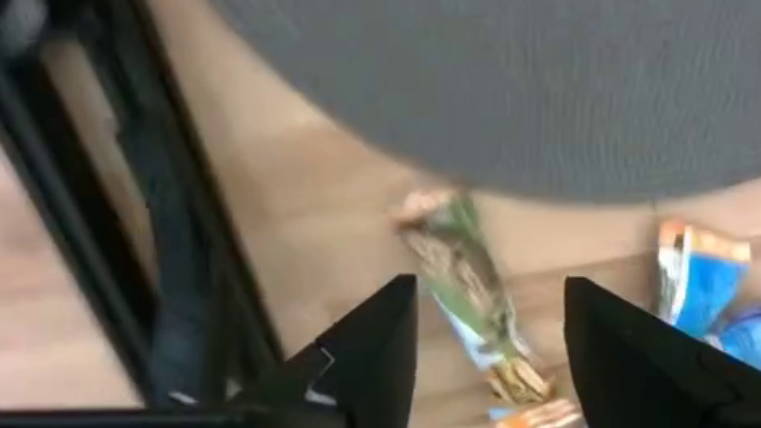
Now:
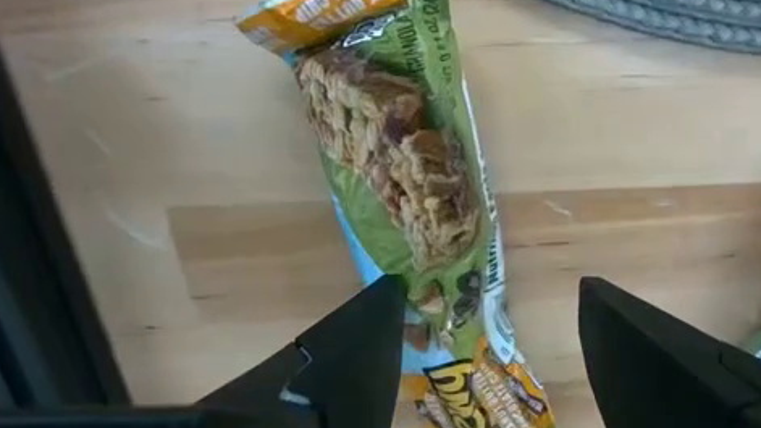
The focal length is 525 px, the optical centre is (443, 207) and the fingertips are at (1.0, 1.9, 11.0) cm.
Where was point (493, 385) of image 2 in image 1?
[524, 367]
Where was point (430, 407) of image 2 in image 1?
[493, 384]
